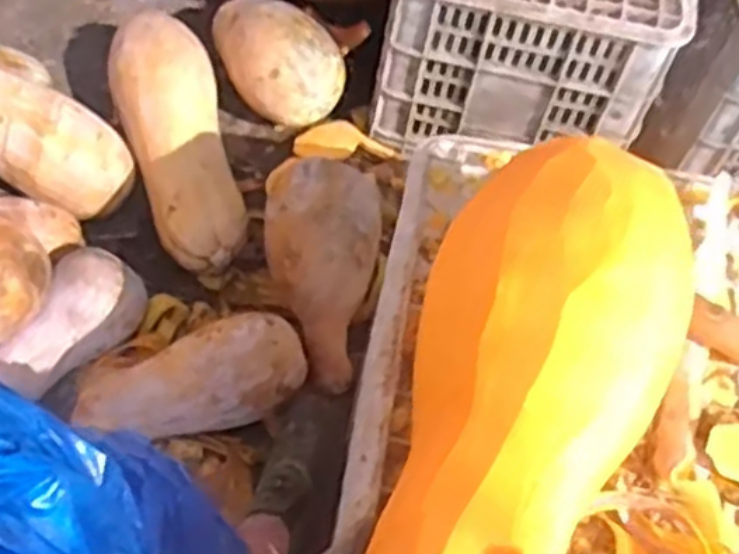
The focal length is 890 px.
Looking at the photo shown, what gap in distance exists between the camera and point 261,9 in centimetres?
117.5

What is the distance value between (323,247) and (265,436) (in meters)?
0.222

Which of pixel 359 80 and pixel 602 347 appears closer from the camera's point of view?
pixel 602 347

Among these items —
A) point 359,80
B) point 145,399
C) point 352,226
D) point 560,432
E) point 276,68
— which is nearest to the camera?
point 560,432

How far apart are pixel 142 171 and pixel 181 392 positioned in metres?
0.321

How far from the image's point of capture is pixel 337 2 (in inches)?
52.81

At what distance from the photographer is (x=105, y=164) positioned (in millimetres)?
1047

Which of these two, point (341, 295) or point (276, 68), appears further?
point (276, 68)

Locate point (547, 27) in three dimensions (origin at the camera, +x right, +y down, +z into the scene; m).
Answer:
(0.195, -0.276, 1.049)

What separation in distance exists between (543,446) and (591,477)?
0.144 feet

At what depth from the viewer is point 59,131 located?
3.344 ft

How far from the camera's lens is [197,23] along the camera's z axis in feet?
4.496

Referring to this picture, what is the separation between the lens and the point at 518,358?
567mm

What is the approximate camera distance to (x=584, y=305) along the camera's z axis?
0.574 metres

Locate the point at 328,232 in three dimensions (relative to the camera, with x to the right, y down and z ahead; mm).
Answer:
(-47, -48, 989)

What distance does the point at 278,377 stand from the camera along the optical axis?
3.045 feet

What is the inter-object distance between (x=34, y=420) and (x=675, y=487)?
469mm

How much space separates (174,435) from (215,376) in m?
0.080

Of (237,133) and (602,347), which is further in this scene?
(237,133)

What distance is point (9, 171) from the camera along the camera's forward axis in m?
1.041

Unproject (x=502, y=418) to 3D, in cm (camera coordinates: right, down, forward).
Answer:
(8.1, 8.9, 55.6)

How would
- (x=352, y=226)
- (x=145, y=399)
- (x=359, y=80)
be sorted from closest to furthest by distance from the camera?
(x=145, y=399)
(x=352, y=226)
(x=359, y=80)

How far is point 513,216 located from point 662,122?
0.692 meters
